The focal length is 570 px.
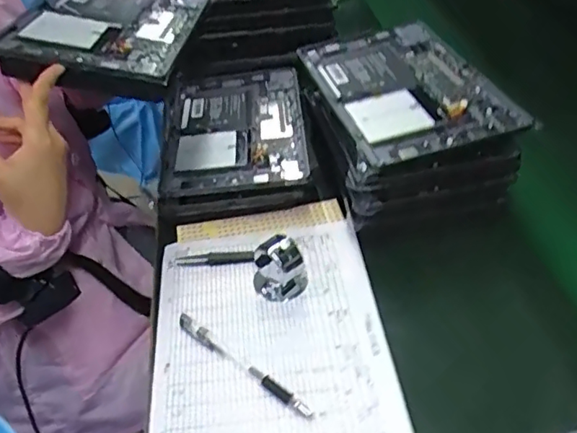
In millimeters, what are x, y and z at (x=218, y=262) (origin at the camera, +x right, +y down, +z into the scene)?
(-74, 49, 602)

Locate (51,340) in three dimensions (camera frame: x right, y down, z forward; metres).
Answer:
(-0.295, 0.155, 0.692)

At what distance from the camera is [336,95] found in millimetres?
635

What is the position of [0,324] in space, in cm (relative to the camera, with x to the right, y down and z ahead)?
(-29.9, 11.2, 57.3)

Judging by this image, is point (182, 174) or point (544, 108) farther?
point (544, 108)

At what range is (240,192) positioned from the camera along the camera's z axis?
629 mm

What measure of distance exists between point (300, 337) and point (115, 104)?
0.729 m

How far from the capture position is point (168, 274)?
1.953 ft

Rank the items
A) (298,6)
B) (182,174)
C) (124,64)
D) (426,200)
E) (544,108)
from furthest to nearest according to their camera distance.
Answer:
1. (298,6)
2. (544,108)
3. (182,174)
4. (426,200)
5. (124,64)

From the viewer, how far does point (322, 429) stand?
456 mm

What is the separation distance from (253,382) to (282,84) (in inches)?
16.81

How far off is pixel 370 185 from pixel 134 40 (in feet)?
0.913

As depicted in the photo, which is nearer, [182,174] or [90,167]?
[182,174]

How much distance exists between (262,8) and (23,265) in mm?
497

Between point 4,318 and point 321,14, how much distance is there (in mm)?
667

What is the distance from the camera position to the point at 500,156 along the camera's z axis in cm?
57.0

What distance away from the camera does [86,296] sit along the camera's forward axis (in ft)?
2.325

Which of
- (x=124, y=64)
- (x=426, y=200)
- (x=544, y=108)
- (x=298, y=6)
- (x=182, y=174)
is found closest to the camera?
(x=124, y=64)

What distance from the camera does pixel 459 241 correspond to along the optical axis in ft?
1.989

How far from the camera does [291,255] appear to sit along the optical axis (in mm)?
553

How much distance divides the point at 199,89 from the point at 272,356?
1.446ft

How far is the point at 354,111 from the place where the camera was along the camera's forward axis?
24.19 inches

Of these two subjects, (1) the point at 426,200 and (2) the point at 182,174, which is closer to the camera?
(1) the point at 426,200
